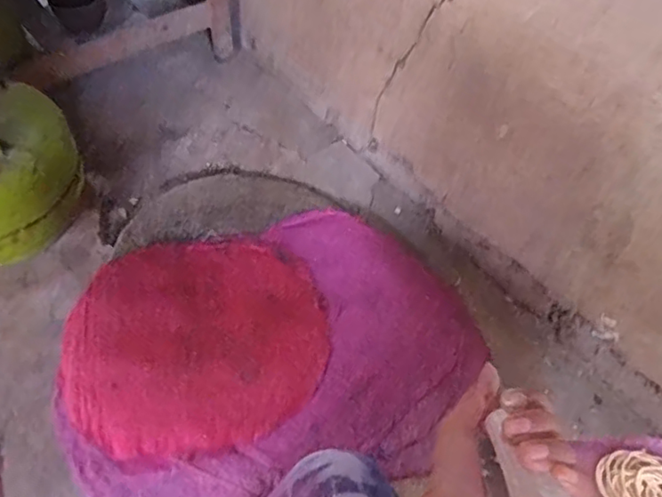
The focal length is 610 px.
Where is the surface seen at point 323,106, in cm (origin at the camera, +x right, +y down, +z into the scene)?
(-1.4, -25.5, 108.1)

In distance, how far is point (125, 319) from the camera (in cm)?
79.8

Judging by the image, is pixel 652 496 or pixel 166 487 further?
pixel 166 487

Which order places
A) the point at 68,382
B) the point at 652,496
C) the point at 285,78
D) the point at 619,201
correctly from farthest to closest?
the point at 285,78
the point at 68,382
the point at 619,201
the point at 652,496

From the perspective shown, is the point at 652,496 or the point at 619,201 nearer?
the point at 652,496

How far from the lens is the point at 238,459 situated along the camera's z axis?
2.304 ft

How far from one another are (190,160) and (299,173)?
0.195 m

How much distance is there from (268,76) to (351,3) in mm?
312

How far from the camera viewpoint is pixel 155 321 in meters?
0.802

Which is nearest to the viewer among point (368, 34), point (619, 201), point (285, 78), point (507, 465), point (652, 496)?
point (507, 465)

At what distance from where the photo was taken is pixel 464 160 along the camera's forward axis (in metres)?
0.850

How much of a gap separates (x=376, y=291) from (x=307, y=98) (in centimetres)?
43.7

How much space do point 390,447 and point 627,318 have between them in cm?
32.2

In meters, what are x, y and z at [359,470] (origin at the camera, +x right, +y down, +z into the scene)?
(0.026, 0.206, 0.569)

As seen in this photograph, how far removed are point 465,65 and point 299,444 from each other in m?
0.507

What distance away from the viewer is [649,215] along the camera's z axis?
65.2cm

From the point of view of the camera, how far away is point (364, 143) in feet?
3.318

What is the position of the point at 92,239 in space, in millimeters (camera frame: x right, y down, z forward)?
(-360, -13, 907)

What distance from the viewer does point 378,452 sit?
0.732 m

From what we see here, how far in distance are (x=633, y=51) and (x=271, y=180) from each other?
588 mm

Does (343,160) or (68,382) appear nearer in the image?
(68,382)

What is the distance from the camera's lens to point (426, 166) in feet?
3.002

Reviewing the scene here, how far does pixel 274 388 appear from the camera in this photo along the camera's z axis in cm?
74.0
